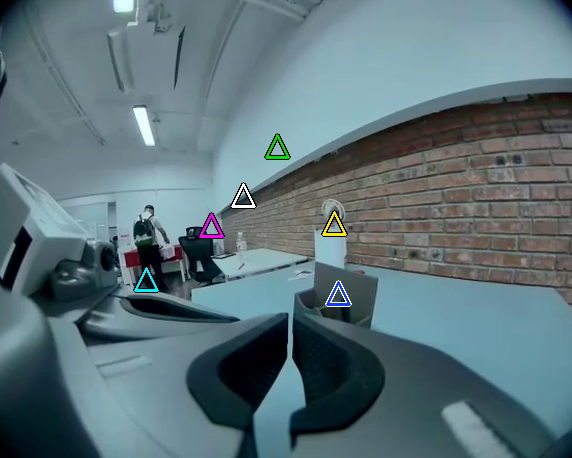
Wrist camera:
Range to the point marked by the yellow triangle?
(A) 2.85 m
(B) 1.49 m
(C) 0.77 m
C
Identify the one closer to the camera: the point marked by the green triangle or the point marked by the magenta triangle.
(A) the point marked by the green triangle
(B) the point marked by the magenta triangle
A
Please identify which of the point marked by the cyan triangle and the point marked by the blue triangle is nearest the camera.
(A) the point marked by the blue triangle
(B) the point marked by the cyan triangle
A
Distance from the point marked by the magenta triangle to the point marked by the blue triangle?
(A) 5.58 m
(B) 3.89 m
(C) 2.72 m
B
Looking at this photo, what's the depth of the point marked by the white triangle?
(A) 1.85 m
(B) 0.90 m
A
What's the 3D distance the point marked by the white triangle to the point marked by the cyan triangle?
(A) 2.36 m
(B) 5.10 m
A
